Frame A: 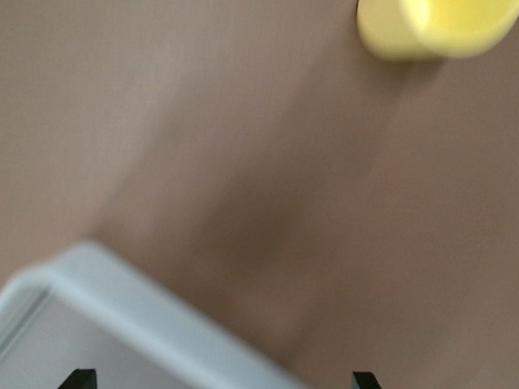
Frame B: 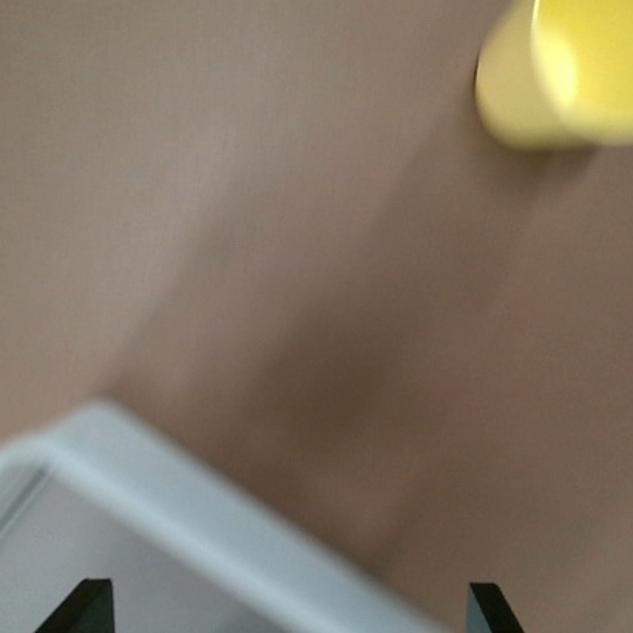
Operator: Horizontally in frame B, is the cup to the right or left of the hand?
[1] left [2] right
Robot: 2
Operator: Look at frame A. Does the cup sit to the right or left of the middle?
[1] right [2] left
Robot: 1
